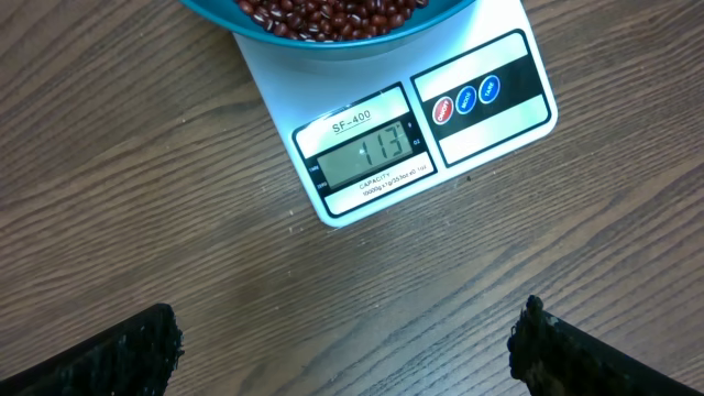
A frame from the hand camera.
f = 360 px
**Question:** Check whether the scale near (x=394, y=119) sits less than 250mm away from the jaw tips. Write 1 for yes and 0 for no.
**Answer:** 1

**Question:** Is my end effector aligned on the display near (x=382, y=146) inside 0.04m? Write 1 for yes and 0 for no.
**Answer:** 1

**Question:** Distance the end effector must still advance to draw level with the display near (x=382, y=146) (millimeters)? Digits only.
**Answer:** 127

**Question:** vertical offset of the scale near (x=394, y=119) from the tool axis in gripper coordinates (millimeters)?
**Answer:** 23 up

